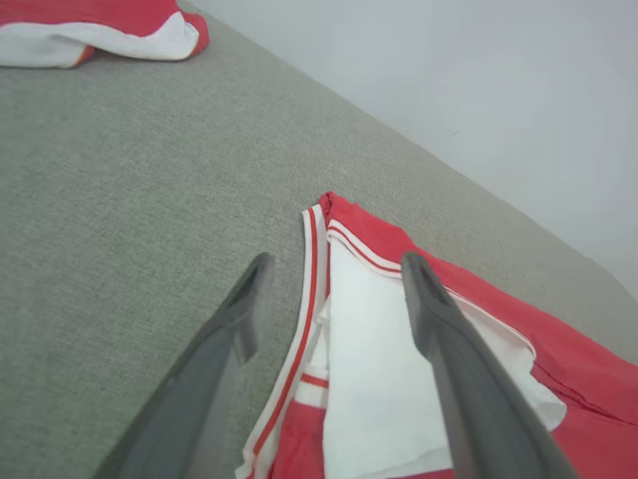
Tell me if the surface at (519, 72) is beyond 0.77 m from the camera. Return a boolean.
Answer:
false
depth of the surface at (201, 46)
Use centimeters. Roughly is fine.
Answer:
29 cm
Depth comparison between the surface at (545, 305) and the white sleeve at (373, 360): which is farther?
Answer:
the surface at (545, 305)
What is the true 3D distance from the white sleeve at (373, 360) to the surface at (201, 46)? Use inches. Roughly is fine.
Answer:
12 in
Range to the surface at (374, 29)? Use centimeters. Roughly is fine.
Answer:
50 cm
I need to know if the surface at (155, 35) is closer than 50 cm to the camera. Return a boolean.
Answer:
true
